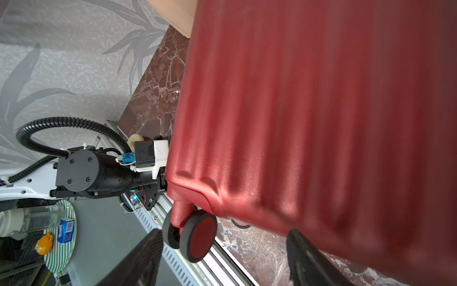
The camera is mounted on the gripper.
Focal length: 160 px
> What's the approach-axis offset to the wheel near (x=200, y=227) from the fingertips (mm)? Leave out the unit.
64
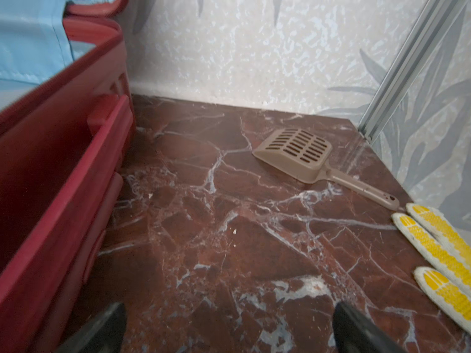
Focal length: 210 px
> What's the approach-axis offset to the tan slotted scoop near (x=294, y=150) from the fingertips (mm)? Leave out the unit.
218
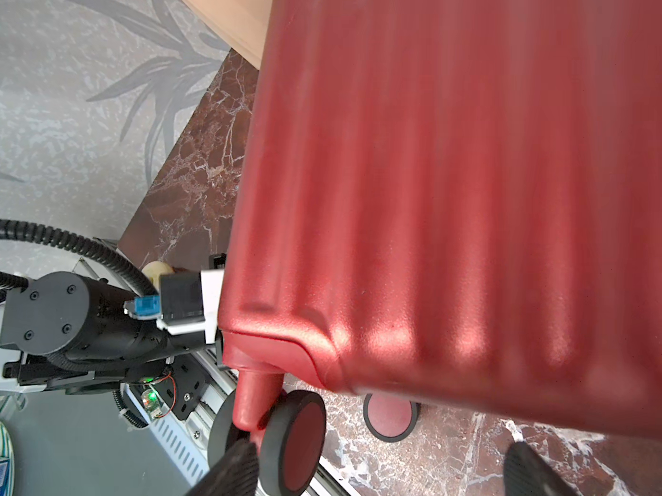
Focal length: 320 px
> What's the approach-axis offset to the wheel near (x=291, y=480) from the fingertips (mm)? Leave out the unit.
55
